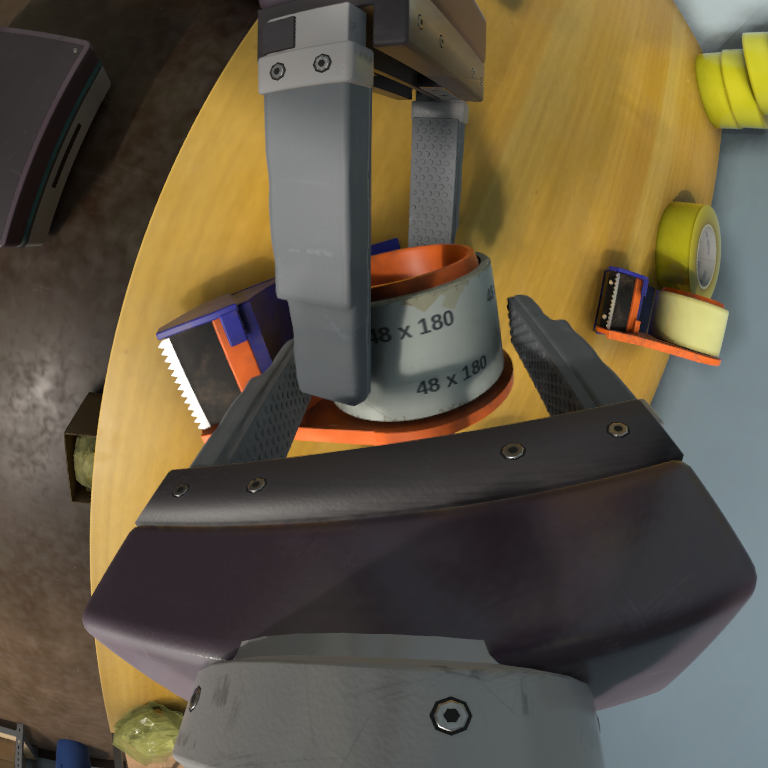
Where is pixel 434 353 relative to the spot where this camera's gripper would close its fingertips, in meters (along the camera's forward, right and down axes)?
(-0.045, 0.006, 0.010)

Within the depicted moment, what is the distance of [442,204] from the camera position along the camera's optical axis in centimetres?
18.7

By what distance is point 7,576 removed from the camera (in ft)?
2.445

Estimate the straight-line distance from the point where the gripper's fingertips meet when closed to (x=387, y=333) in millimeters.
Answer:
51

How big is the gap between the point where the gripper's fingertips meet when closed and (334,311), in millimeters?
78

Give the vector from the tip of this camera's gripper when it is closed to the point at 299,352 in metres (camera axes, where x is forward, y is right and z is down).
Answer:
(-0.059, -0.039, 0.011)

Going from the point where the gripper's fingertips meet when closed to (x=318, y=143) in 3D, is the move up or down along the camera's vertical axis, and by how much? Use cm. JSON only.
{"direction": "up", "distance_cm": 3.7}

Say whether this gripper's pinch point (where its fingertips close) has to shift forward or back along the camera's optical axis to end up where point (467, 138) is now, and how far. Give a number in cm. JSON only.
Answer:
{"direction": "forward", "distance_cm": 4.4}

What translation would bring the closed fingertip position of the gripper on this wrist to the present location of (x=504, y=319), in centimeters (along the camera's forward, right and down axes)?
(11.0, 8.2, -2.9)

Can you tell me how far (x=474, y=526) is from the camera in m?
0.054

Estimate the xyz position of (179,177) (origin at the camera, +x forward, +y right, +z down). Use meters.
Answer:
(0.168, -0.107, -0.108)

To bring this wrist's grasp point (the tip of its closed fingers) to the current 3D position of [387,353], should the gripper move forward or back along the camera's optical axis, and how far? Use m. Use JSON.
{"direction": "back", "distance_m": 0.045}

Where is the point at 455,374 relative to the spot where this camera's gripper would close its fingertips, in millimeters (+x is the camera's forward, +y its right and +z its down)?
(-39, 15, 18)

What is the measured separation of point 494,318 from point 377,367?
0.052m

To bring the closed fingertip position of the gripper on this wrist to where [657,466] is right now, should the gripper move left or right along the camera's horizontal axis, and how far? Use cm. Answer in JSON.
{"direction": "right", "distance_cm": 3.3}

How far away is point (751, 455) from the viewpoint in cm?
33.1

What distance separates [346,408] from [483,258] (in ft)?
0.282

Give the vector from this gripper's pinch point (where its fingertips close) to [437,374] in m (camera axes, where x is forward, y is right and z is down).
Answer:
(-0.041, 0.008, 0.018)

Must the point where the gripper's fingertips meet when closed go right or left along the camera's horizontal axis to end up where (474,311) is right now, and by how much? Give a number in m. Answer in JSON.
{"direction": "right", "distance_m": 0.022}

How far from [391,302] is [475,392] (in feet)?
0.167
